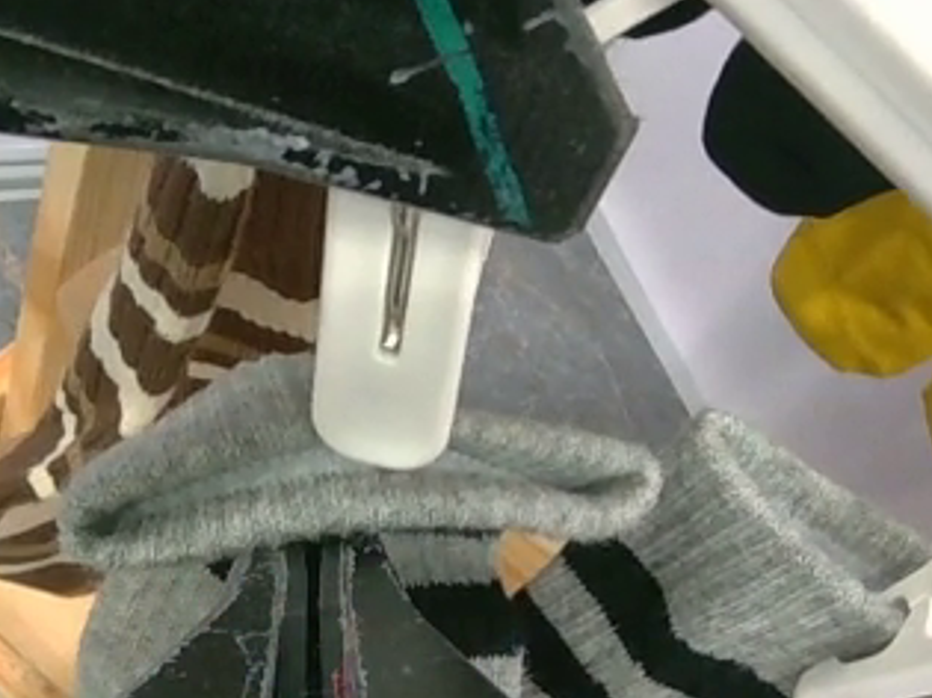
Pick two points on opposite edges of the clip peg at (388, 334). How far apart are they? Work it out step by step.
Actual size ≈ 1.4 cm
Opposite edges: (320, 320), (465, 351)
Apparent size = √((465 - 320)² + (351 - 320)²) = 148 px
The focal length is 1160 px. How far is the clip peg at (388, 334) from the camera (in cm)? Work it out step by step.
Depth = focal length × actual size / apparent size = 1160 × 1.4 / 148 = 11.0 cm
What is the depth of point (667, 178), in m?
0.747
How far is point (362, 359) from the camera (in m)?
0.113
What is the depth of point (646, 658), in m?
0.170
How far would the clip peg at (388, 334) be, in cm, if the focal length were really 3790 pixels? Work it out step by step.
Depth = focal length × actual size / apparent size = 3790 × 1.4 / 148 = 35.9 cm
